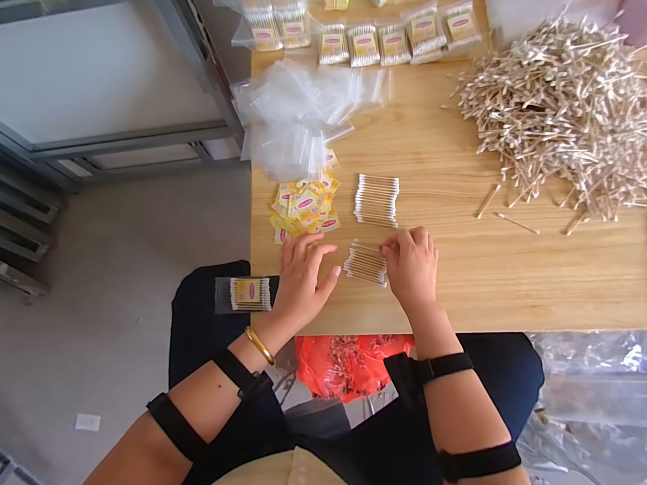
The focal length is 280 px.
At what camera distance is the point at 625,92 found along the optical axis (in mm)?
443

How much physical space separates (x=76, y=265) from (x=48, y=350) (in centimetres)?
33.6

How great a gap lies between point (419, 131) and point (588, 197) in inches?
11.86

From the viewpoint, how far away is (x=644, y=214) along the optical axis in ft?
1.546

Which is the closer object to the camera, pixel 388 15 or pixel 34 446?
pixel 388 15

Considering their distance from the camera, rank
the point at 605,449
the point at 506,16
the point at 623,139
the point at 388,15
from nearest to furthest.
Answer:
the point at 623,139 < the point at 506,16 < the point at 388,15 < the point at 605,449

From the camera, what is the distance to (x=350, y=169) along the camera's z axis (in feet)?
1.742

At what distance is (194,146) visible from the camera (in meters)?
0.944

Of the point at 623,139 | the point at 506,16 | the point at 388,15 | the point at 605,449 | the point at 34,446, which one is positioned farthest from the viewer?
the point at 34,446

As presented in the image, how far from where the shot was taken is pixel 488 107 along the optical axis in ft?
1.597

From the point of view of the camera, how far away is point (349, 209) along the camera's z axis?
0.522 metres

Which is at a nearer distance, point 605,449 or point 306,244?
point 306,244

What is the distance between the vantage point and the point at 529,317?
46.7 cm

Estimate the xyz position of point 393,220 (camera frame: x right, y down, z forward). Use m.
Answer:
(0.126, -0.039, 0.509)

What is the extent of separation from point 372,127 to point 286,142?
16.7 centimetres

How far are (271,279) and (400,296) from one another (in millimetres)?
230

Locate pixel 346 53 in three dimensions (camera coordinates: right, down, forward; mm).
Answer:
(44, -365, 549)

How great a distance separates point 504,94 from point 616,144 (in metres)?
0.183

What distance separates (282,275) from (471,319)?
1.058 feet

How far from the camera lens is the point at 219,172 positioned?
3.570 ft

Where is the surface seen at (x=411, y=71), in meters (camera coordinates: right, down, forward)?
(0.168, -0.324, 0.540)

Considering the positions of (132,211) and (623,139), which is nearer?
(623,139)

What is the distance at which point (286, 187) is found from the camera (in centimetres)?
54.0
